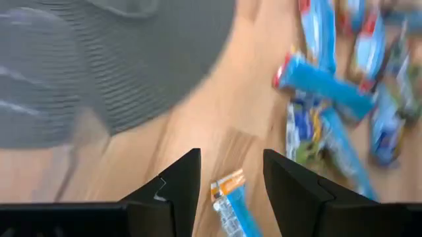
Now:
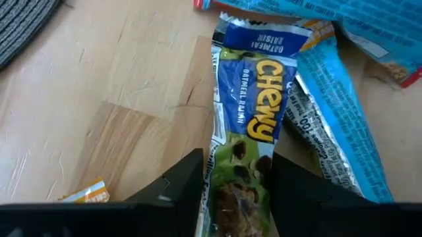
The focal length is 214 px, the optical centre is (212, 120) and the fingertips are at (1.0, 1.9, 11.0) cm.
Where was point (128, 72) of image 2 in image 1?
[241, 112]
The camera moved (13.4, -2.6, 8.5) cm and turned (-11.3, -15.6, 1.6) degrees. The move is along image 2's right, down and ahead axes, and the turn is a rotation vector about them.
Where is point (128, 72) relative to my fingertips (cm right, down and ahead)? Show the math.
In image 1: (241, 112)
Lens distortion: small
Without the rotation = (241, 112) rotated by (11.3, 15.6, -1.6) degrees = (305, 64)
Shift in x = 305 − 128 = 177 px
Pixels from centre = 305 − 212 = 93 px
Depth = (focal length × move right − pixels from centre × move ahead) / shift = (214 × 13.4 − 93 × 8.5) / 177 = (2867.6 − 790.5) / 177 = 2077.1 / 177 = 11.7 cm
Right of the camera = (x − centre x) × depth / focal length = (128 − 212) × 11.7 / 214 = -4.6 cm
Down from the camera = (y − centre y) × depth / focal length = (72 − 120) × 11.7 / 214 = -2.6 cm
Offset = (right, down, depth) − fingertips = (-4.6, -2.6, 11.7) − (1.0, 1.9, 11.0) = (-5.6, -4.5, 0.7) cm
Between the fingers? no
